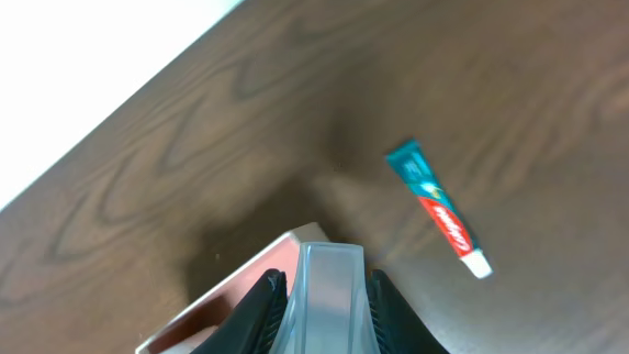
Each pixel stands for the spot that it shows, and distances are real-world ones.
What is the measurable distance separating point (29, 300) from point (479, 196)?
576mm

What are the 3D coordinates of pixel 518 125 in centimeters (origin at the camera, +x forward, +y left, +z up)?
(34.6, -20.3, 5.1)

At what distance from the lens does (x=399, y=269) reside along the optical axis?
1.211 feet

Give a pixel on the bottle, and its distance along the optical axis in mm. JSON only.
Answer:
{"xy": [327, 301], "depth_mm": 112}

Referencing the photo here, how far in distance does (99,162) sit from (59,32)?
196mm

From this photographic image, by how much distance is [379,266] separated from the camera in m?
0.374

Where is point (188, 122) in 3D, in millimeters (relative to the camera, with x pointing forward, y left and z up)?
(434, 153, 66)

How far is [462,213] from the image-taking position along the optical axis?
35.6 cm

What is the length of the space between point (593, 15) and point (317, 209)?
1.095ft

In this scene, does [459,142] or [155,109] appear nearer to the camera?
[459,142]

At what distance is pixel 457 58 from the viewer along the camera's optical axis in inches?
14.28

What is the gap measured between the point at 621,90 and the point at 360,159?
25.5cm

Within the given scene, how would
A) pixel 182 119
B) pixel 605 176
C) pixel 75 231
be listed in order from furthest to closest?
pixel 75 231 > pixel 182 119 > pixel 605 176

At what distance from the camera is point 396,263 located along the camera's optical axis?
1.213 feet

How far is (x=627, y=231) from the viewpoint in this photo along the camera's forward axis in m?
0.321

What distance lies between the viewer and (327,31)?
0.397 meters

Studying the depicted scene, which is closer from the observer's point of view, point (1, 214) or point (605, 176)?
point (605, 176)

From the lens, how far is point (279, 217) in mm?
402
